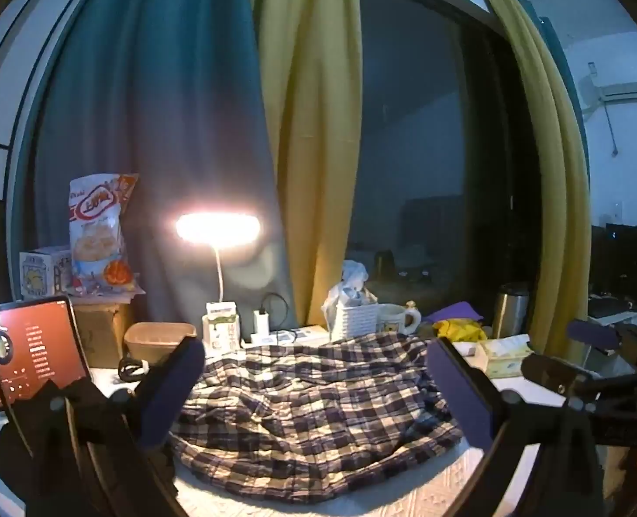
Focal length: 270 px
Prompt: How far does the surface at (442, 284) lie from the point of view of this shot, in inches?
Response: Close to 35.6 inches.

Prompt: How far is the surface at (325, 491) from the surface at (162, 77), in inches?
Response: About 35.7 inches.

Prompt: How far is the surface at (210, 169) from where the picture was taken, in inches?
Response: I'd estimate 22.7 inches.

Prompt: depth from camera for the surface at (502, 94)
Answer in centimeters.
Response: About 58.5 centimeters from the camera.

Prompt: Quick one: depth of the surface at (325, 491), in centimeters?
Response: Somewhere near 21.9 centimeters.

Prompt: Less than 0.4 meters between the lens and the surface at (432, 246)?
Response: No

